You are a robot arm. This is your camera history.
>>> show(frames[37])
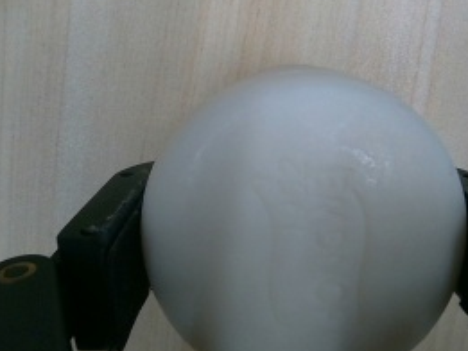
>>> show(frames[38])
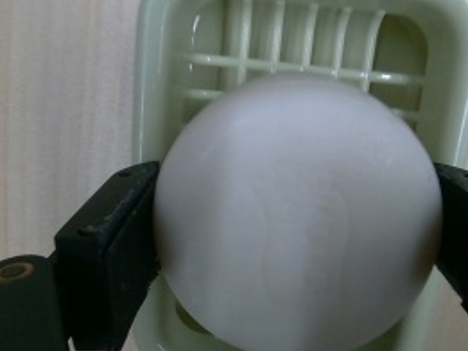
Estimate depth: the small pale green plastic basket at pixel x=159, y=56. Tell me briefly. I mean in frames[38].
About 97 millimetres.
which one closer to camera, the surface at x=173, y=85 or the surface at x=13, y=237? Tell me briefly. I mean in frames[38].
Going with the surface at x=173, y=85.
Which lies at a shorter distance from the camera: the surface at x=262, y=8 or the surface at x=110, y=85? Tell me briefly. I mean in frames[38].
The nearer one is the surface at x=262, y=8.
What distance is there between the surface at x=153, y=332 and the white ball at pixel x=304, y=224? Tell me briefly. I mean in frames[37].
87 millimetres
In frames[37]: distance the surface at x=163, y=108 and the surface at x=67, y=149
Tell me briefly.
Best guess: 32 millimetres.
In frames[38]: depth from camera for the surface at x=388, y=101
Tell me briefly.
Around 114 millimetres.
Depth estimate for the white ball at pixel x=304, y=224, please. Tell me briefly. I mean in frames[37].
Somewhere near 68 millimetres.
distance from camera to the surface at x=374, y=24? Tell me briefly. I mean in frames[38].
The camera is 104 millimetres from the surface at x=374, y=24.
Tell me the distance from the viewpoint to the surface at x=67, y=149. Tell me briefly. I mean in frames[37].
It's 122 millimetres away.
